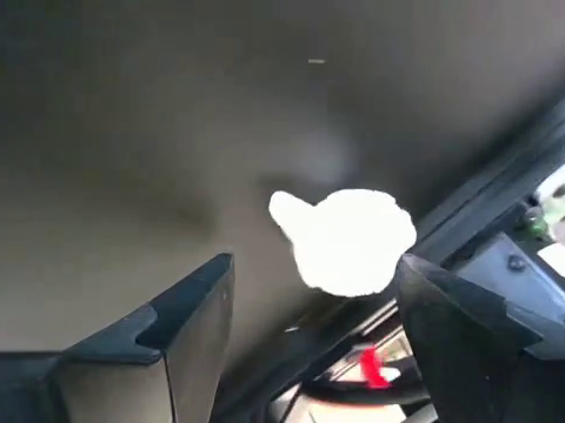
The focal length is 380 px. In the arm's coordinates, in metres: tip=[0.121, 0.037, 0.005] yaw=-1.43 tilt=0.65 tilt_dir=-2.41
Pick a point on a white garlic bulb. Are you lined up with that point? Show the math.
White garlic bulb: at (345, 240)
Spot straight below the gripper: (299, 228)
Offset right in the image ≈ 0.014 m
Offset up in the image ≈ -0.007 m
Image right, in the arm's axes = (cos(yaw), sin(yaw)) = (cos(-1.43), sin(-1.43)) = (0.140, -0.990)
Image up, in the arm's axes = (-sin(yaw), cos(yaw)) = (0.990, 0.140)
Move = offset right × image right + offset up × image up = 0.014 × (0.140, -0.990) + (-0.007) × (0.990, 0.140) = (-0.005, -0.015) m
New position = tip + move = (0.121, 0.037) + (-0.005, -0.015) = (0.116, 0.022) m
Length of the move = √((-0.005)² + (-0.015)²) = 0.016 m
Lined up (within 0.02 m)? 0.016 < 0.02, so yes
